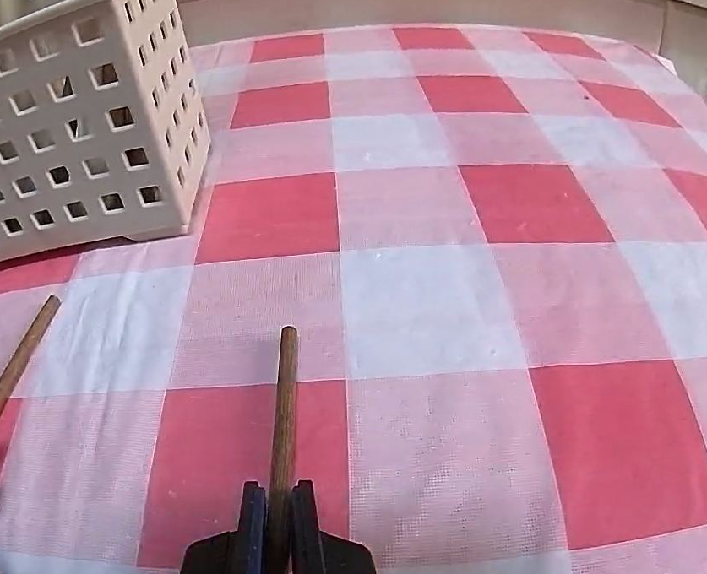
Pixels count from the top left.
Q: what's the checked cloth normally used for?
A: It's normally used to cover and protect a table.
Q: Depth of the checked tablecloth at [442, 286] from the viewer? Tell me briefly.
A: 0.180 m.
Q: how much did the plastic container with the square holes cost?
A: Can't tell the price from the photo.
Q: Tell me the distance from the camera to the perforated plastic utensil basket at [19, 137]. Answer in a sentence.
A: The camera is 0.163 m from the perforated plastic utensil basket at [19, 137].
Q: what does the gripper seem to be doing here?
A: It seems to be picking up or moving a thin brown wooden stick, maybe toward the holed container.
